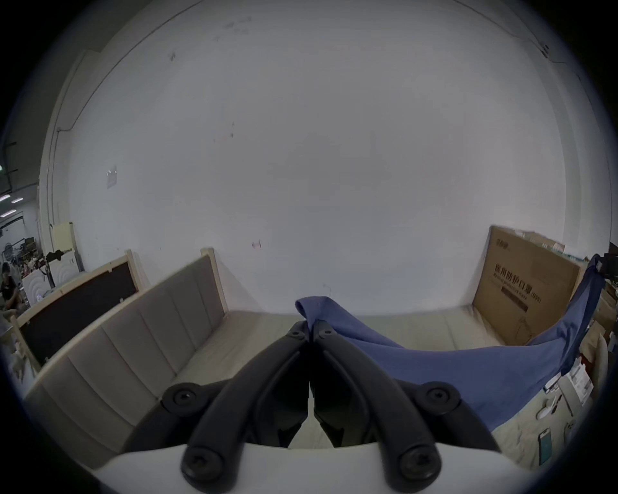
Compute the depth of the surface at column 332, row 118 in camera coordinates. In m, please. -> About 0.646 m.
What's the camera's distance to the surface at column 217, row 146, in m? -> It's about 0.725 m away.
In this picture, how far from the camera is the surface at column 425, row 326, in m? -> 0.731 m from the camera.
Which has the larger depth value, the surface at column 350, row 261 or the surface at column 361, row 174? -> The surface at column 350, row 261 is further away.
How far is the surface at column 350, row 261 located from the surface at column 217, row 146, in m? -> They're about 0.844 m apart.
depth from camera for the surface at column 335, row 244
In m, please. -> 0.808 m or so.
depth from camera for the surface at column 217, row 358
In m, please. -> It's about 0.616 m away.
